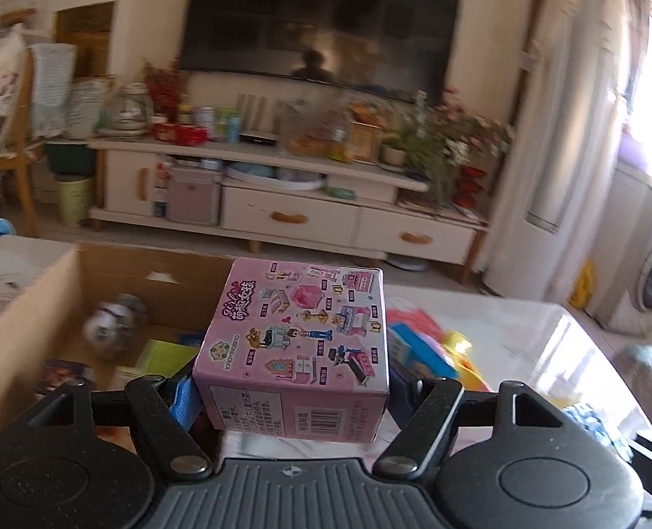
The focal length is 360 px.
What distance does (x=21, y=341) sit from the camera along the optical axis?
21.3 cm

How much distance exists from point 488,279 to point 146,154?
1.54 meters

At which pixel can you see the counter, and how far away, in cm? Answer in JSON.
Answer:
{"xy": [531, 354], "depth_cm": 46.7}

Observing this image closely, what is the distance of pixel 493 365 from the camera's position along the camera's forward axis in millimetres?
430

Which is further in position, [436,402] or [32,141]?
[32,141]

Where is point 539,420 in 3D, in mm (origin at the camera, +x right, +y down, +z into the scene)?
(57, 40, 74)

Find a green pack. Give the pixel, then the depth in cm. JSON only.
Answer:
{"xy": [166, 356], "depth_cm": 22.7}

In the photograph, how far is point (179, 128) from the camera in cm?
116.7

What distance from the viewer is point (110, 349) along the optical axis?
0.28 metres

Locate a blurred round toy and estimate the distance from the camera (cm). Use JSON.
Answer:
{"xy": [110, 322], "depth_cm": 28.2}

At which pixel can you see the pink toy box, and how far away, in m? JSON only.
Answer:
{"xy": [301, 325], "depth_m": 0.121}

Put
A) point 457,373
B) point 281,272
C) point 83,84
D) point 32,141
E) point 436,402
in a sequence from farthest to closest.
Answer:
point 83,84 > point 32,141 > point 457,373 > point 281,272 > point 436,402

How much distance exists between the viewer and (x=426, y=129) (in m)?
1.42

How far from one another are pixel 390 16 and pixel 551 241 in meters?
1.16

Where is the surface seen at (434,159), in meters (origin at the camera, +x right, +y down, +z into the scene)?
(0.461, -0.439, 1.403)

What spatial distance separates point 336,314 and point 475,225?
1452 mm

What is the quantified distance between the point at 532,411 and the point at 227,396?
0.09 meters

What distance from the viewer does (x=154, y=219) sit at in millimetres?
1306

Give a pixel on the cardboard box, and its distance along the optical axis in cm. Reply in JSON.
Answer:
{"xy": [2, 334], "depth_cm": 18.5}

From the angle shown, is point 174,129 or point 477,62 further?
point 477,62

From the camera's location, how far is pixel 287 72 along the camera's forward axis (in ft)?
4.34

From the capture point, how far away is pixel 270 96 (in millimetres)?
1408
